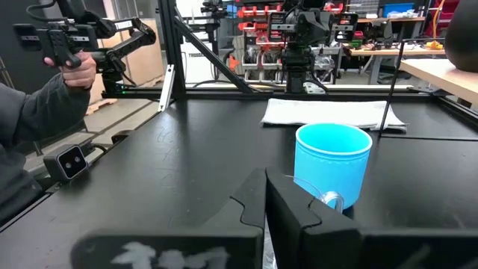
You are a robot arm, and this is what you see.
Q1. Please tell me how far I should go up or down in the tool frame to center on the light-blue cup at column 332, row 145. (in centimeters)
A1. down: 7

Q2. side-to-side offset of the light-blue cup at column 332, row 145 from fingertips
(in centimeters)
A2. right: 12

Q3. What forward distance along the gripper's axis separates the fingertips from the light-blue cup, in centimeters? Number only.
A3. 21

